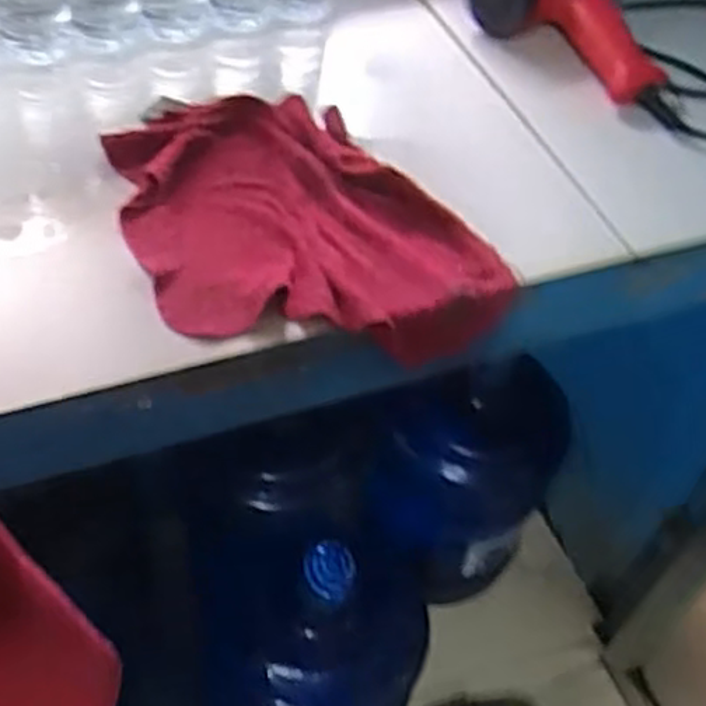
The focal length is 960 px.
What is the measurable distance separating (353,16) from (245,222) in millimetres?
293

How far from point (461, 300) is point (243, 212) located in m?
0.175

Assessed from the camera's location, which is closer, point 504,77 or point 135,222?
point 135,222

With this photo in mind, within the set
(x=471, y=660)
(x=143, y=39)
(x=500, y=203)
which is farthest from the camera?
(x=471, y=660)

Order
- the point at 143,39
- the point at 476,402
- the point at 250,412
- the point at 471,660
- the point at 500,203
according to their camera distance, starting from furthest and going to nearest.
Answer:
1. the point at 471,660
2. the point at 476,402
3. the point at 143,39
4. the point at 500,203
5. the point at 250,412

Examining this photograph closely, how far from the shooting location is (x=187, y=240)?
70.2 cm

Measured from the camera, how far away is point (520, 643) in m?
1.440

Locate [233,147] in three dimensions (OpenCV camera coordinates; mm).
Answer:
(-95, -161, 762)

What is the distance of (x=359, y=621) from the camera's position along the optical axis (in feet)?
3.305

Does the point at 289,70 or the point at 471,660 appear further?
the point at 471,660

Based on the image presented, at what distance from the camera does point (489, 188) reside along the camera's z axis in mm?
780

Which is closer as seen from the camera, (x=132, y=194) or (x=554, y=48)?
(x=132, y=194)

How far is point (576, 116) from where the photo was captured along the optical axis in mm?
828

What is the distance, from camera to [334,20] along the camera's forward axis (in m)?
0.900

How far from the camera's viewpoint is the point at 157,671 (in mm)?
1039

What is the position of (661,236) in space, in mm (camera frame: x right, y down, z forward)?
(230, -87, 746)

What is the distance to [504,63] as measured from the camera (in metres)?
0.871

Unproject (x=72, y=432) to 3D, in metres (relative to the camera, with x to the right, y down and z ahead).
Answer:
(-0.187, 0.053, 0.628)

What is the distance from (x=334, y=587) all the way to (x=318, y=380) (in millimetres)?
313

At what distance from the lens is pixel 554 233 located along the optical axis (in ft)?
2.439

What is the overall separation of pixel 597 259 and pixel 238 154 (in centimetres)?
28.4

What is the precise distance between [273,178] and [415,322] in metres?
0.165

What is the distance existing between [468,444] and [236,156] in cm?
54.4
